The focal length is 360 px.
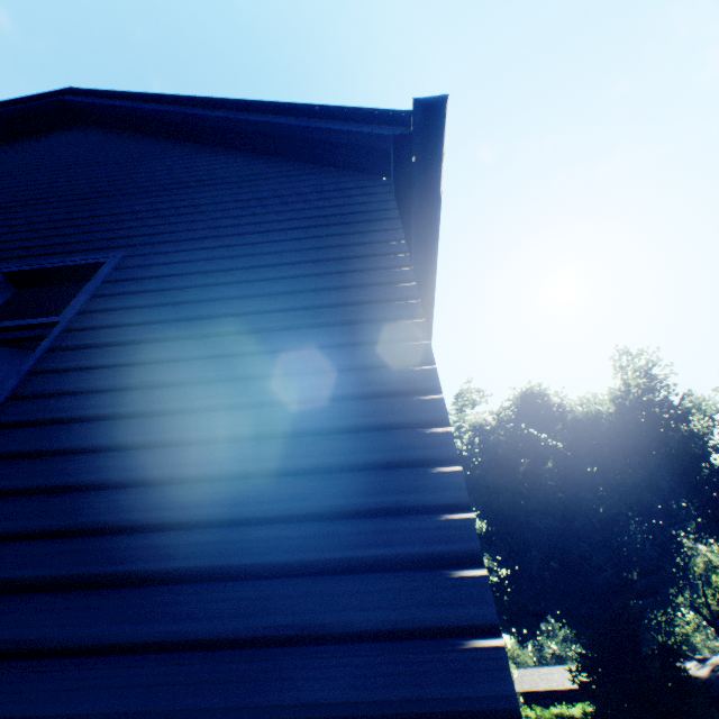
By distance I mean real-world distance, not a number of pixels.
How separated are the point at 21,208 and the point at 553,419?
113 feet

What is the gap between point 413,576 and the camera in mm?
1078

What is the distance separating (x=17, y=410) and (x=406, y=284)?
2.06 metres

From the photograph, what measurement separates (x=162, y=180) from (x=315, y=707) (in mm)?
4514

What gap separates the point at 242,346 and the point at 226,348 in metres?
0.08

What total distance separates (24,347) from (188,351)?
1138 centimetres

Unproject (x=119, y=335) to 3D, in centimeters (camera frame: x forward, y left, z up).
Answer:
(203, 136, 14)

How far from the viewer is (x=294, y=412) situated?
60.7 inches

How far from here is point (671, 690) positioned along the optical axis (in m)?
23.3

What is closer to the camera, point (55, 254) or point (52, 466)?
point (52, 466)

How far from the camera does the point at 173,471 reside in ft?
4.60

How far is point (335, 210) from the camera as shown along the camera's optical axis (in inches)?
115

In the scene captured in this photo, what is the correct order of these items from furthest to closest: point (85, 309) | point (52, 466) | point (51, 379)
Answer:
point (85, 309) → point (51, 379) → point (52, 466)

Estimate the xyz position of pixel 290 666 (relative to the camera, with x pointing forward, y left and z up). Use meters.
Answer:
(0.96, 0.18, -0.82)

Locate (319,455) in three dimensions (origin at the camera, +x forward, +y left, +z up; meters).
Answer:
(1.39, 0.15, -0.37)

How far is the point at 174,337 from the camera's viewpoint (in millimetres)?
1974

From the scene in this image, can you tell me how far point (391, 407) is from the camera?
1.52 metres

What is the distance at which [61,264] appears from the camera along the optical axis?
2688mm

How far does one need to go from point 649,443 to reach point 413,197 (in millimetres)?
30200

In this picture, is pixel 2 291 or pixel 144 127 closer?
pixel 2 291

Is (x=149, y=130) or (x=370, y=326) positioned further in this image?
(x=149, y=130)

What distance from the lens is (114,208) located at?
340 cm

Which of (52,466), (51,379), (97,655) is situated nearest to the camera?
(97,655)
